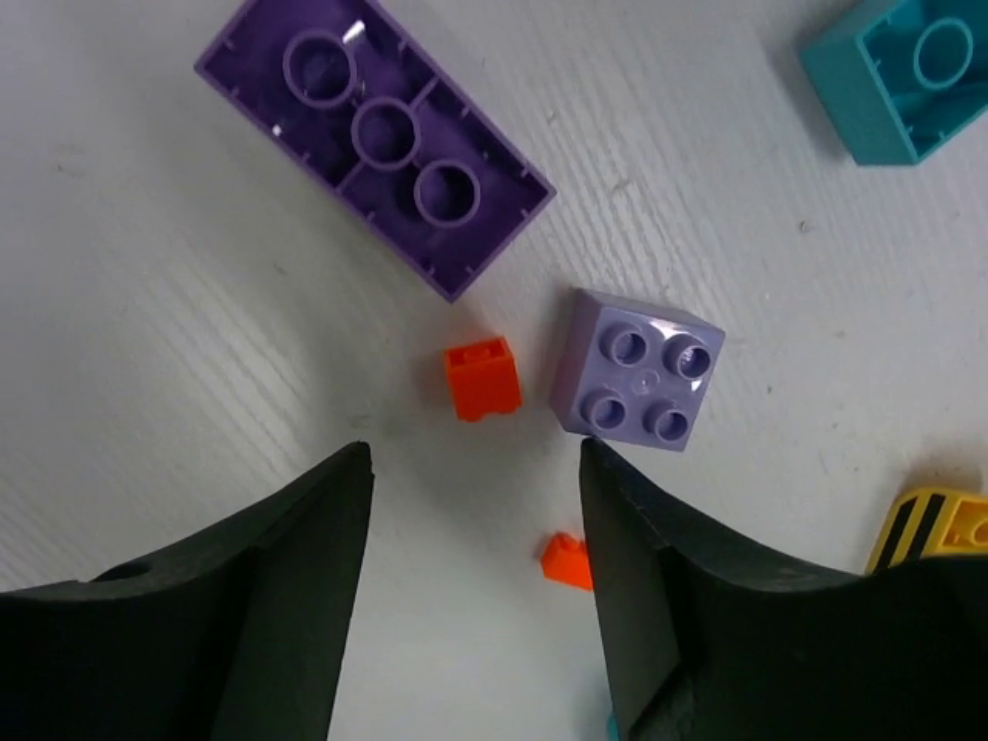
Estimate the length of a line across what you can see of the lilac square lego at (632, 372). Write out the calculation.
Actual size ≈ 3.5 cm
Edge pixels: (562, 357), (706, 388)
Size in pixels = √((706 - 562)² + (388 - 357)²) = 147 px
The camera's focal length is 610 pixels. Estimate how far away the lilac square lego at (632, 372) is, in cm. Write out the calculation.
Depth = focal length · actual size / size in pixels = 610 · 3.5 / 147 = 14.5 cm
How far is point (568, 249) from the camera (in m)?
0.149
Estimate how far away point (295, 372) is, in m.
0.150
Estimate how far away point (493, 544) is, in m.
0.173
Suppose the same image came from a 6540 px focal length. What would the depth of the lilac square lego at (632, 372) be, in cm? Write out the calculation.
Depth = focal length · actual size / size in pixels = 6540 · 3.5 / 147 = 155.7 cm
